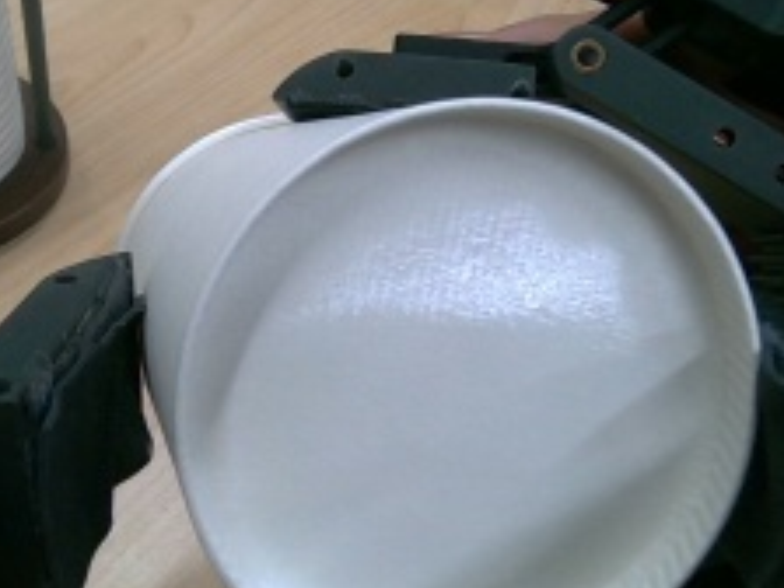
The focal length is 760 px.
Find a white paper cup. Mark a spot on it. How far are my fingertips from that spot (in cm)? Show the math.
Where the fingertips would meet: pixel (377, 337), depth ≈ 11.2 cm
White paper cup: pixel (449, 327), depth ≈ 7.2 cm
Ahead = object depth - fingertip depth = 7.2 - 11.2 = -4.0 cm
Right of the fingertips ≈ 0.3 cm
Down from the fingertips ≈ -0.3 cm
Straight-line distance = √(ahead² + right² + down²) = √((-4.0)² + 0.3² + (-0.3)²) = 4.0 cm
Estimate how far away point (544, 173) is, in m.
0.070
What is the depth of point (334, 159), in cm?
6.8
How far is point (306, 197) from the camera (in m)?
0.068
